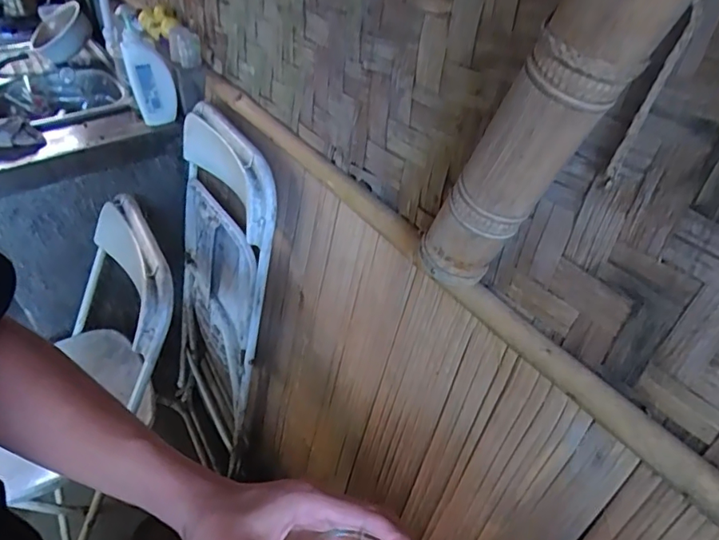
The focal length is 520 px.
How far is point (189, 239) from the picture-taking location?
4.248ft

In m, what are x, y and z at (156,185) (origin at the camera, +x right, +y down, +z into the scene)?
(-0.501, -0.209, 1.282)

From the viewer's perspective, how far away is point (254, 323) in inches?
41.84

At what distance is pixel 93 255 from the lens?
1.26 m

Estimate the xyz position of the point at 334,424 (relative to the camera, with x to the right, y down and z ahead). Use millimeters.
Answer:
(-45, 276, 925)

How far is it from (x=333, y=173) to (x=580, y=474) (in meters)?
0.54

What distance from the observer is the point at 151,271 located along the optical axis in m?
0.94

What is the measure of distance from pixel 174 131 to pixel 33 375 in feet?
3.15

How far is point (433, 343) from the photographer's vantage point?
27.14 inches

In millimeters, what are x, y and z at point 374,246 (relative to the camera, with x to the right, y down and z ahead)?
(22, -35, 772)

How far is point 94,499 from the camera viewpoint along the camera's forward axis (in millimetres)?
1080

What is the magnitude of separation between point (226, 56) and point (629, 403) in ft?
3.39

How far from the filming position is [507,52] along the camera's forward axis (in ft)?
1.60

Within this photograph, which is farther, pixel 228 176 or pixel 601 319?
pixel 228 176

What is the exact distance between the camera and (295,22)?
844 mm

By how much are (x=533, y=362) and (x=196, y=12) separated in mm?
1100

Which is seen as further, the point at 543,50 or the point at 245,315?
the point at 245,315

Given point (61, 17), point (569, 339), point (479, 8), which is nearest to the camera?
point (479, 8)

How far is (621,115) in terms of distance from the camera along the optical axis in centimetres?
42.9

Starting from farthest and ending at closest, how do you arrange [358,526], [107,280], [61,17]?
1. [61,17]
2. [107,280]
3. [358,526]

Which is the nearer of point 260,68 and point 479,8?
point 479,8

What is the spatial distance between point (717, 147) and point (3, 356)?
55.0 cm

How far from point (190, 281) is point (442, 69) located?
939 mm
